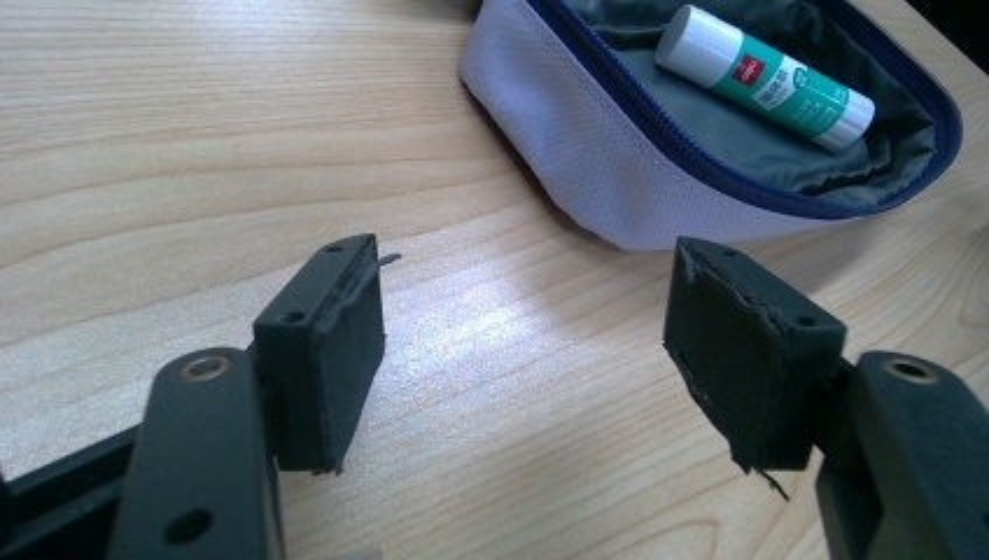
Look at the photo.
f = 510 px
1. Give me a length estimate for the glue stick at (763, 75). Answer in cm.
Roughly 10.1 centimeters
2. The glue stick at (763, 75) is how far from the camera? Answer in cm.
Roughly 21.1 centimeters
